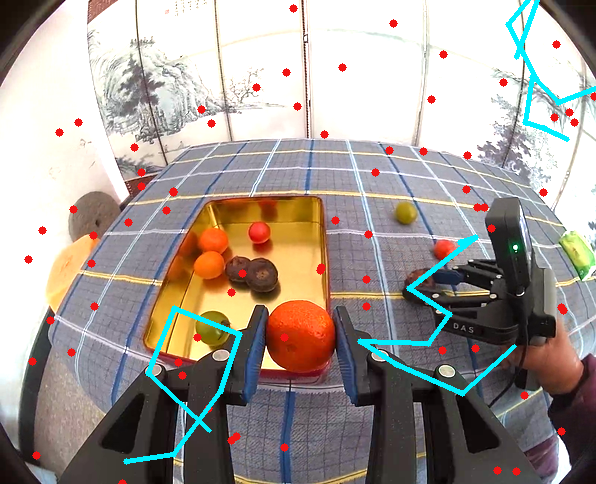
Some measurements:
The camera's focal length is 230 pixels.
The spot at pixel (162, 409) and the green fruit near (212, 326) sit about 161 mm from each other.
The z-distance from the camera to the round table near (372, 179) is 453 mm.
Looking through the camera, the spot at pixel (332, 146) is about 589 mm away.
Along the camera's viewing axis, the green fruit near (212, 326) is 202 mm out.
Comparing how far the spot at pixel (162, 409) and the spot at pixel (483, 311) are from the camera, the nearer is the spot at pixel (162, 409).
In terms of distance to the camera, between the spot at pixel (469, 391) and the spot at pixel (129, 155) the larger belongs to the spot at pixel (129, 155).
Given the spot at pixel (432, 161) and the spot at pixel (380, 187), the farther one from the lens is the spot at pixel (432, 161).
